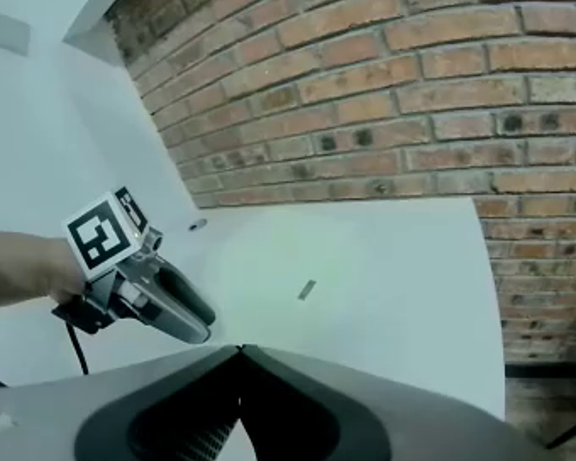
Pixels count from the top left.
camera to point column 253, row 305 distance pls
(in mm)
436 mm
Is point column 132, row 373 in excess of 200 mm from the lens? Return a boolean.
false
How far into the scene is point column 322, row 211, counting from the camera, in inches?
24.2 in
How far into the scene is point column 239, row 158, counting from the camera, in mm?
653 mm
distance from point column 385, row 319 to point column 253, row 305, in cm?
21.7 cm
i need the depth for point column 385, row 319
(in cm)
34.6 cm
